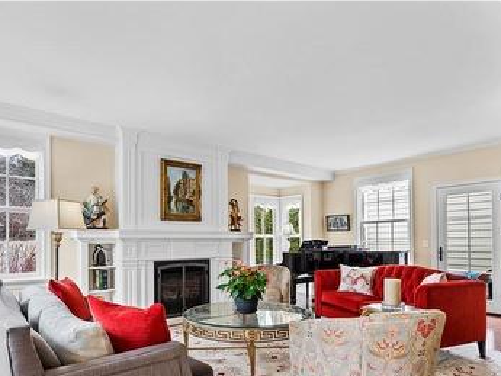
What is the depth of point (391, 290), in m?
3.21
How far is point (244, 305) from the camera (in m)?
3.18
